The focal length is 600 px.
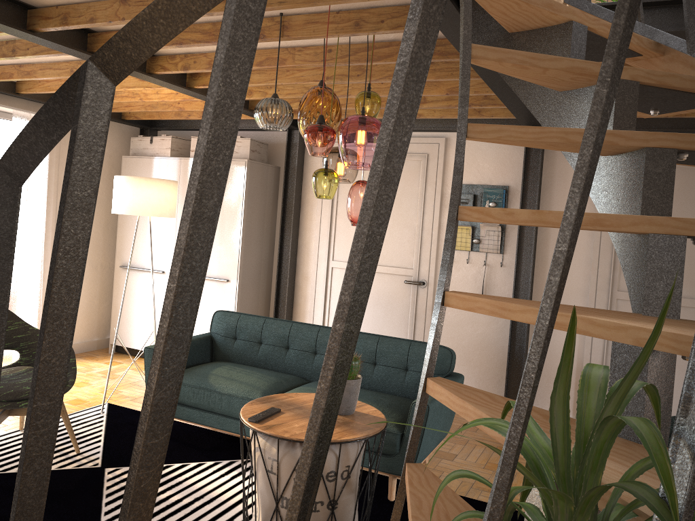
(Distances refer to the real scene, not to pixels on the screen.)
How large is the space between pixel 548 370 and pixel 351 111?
2.66 m

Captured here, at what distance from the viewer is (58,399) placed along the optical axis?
2.62ft

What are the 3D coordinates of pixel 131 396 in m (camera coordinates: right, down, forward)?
(-1.71, 1.28, 4.76)

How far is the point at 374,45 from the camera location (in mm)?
3263

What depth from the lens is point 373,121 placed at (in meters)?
2.76

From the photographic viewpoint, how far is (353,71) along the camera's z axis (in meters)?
3.75

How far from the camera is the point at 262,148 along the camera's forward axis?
5.73 meters

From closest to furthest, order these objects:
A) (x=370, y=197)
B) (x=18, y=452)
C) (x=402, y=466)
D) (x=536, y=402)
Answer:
(x=370, y=197)
(x=402, y=466)
(x=18, y=452)
(x=536, y=402)

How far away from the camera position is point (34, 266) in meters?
5.37

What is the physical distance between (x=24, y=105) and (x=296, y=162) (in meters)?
2.39

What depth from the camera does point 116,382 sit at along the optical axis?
5111 mm

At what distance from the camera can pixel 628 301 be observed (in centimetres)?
460

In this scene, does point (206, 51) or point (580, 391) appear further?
point (206, 51)

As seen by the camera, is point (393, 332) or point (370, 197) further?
point (393, 332)

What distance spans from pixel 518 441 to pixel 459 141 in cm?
114

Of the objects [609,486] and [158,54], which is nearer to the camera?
[609,486]

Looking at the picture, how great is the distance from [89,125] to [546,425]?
104 centimetres

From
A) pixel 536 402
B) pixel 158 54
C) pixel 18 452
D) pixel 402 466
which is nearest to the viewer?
pixel 402 466

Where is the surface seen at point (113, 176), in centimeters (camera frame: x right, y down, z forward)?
(-243, -61, 623)

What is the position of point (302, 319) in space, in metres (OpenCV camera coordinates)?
(-0.44, 0.81, 5.81)

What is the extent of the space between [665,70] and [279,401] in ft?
7.19

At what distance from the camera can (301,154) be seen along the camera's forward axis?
5756 mm

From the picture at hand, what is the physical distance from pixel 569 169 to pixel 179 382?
460 centimetres
